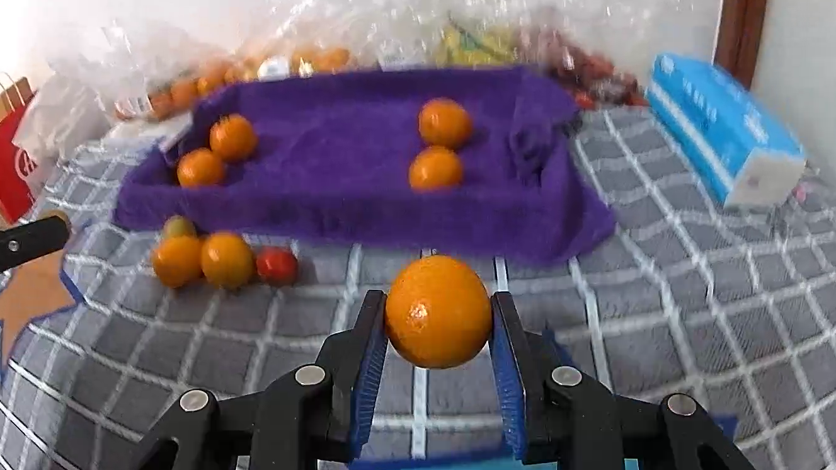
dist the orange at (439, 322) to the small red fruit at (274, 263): 5.6 inches
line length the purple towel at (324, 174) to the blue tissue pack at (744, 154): 12.4 inches
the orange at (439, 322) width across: 1.2 inches
